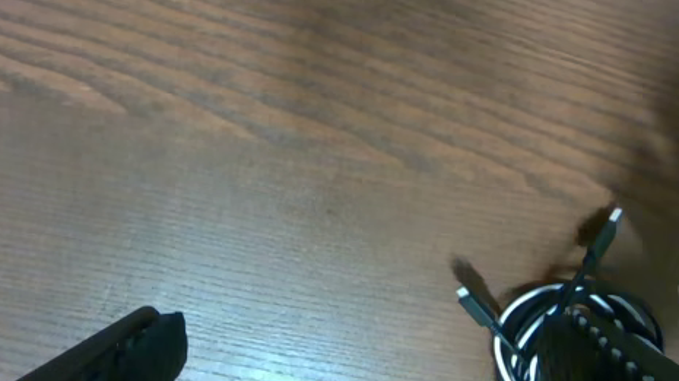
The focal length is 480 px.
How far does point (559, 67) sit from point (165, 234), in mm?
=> 262
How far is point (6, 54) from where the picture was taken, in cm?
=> 26.1
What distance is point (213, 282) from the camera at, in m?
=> 0.279
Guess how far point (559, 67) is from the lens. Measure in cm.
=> 29.5
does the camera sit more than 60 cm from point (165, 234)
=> no
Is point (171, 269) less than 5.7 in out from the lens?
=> no
